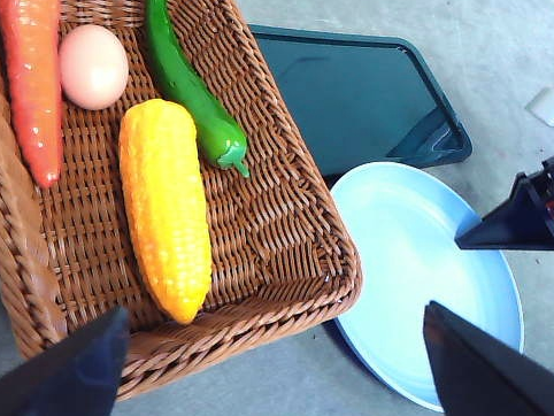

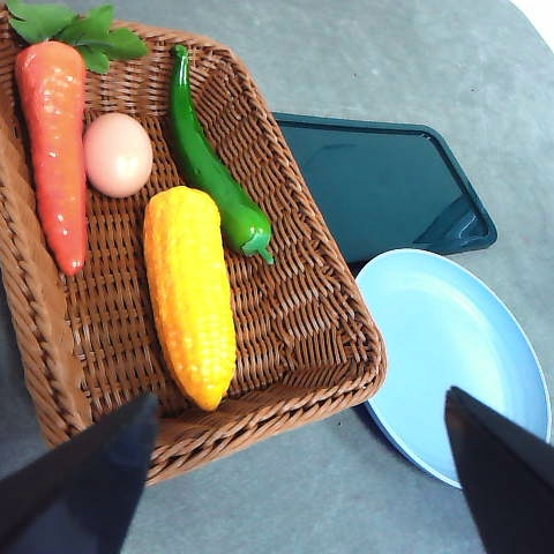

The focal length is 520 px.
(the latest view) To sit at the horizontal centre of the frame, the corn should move right.
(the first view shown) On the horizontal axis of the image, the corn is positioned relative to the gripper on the left.
